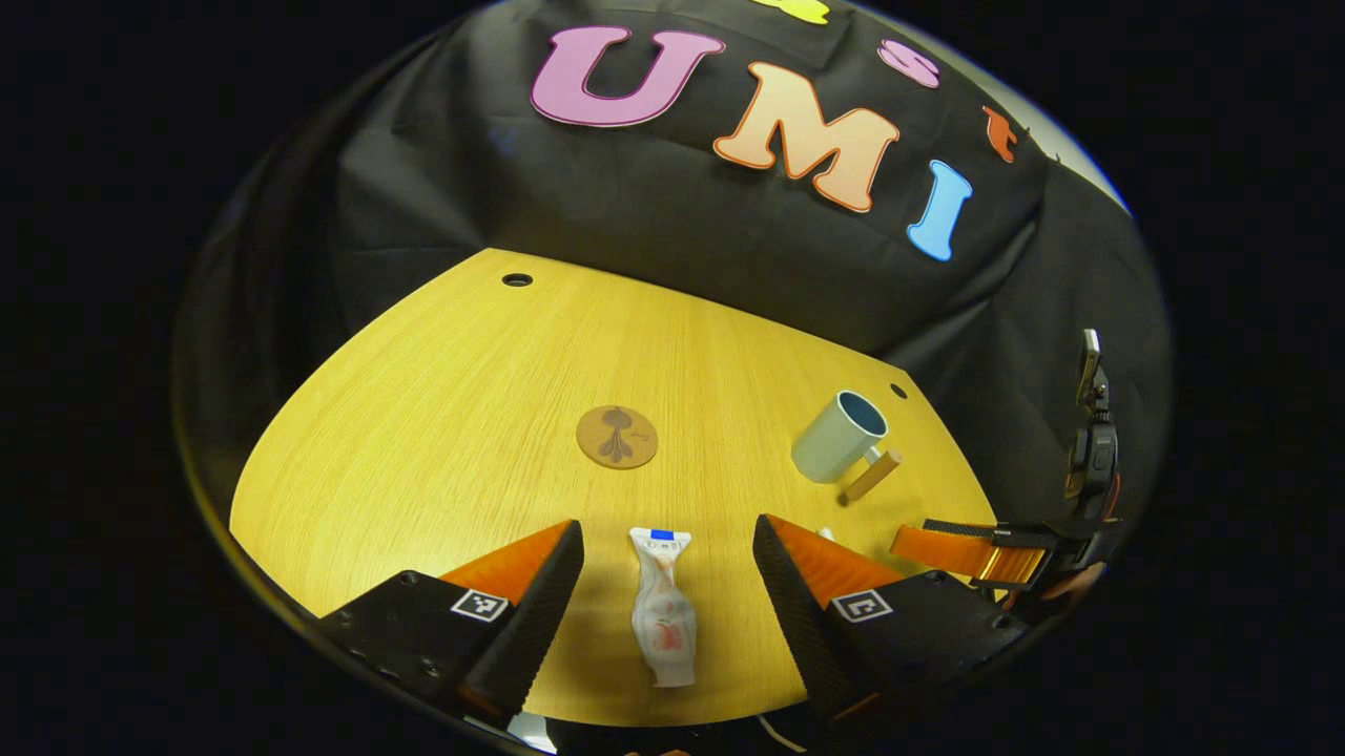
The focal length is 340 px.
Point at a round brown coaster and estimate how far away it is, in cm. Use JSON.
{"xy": [617, 437], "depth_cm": 31.9}
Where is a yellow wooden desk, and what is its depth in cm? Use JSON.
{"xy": [441, 420], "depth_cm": 26.5}
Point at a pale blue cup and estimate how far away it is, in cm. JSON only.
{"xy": [839, 437], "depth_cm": 31.0}
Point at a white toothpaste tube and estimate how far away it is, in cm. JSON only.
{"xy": [662, 609], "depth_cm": 18.5}
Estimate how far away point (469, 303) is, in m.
0.41
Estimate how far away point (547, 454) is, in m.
0.28
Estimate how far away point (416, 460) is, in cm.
22.4
